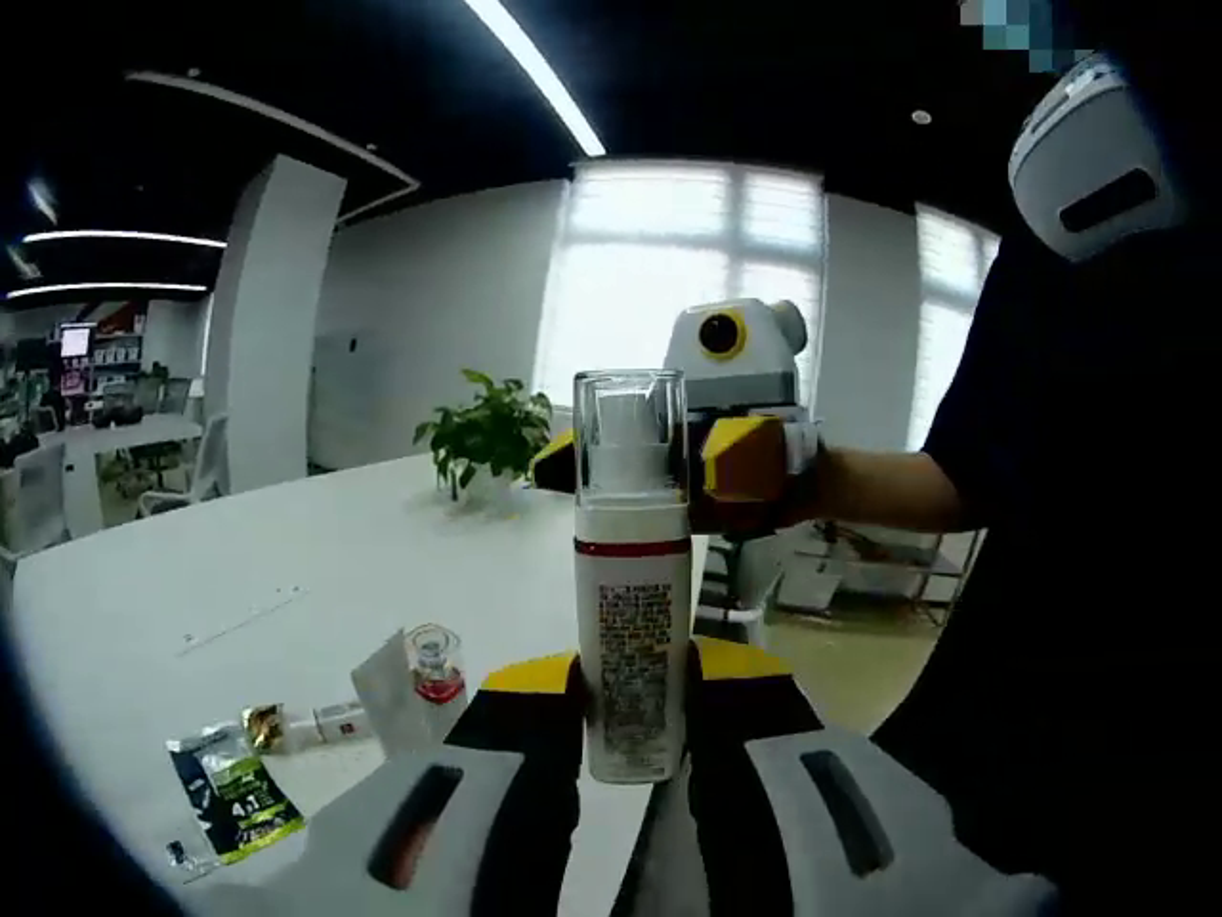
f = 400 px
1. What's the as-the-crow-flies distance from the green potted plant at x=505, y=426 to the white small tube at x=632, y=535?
~94.2 cm.
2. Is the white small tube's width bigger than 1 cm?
Yep.
